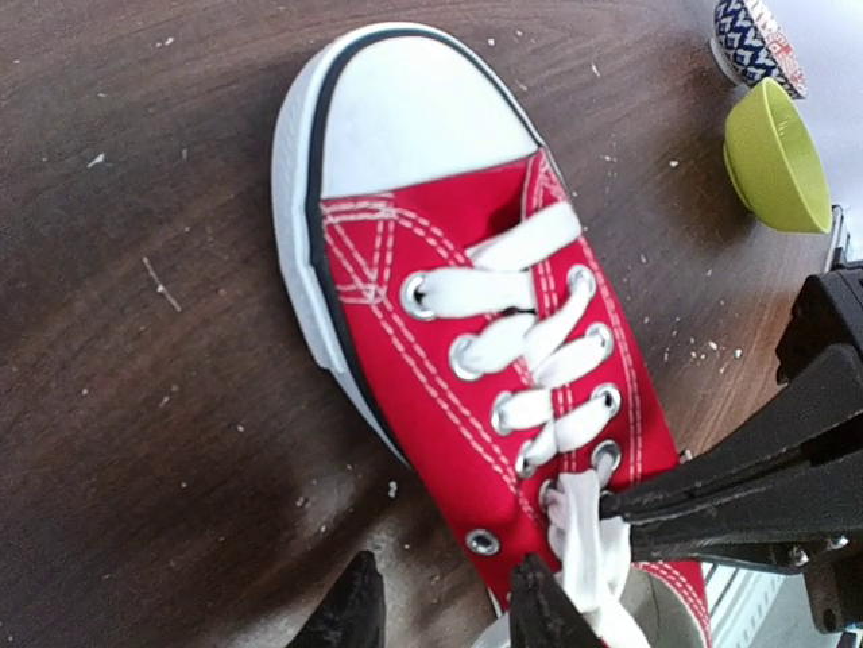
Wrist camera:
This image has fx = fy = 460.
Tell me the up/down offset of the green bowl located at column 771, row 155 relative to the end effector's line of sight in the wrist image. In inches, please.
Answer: 3.9 in up
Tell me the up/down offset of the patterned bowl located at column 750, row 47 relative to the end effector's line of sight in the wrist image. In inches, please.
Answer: 7.3 in up
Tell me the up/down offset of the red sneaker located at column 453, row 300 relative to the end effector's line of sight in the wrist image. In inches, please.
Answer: 2.2 in up
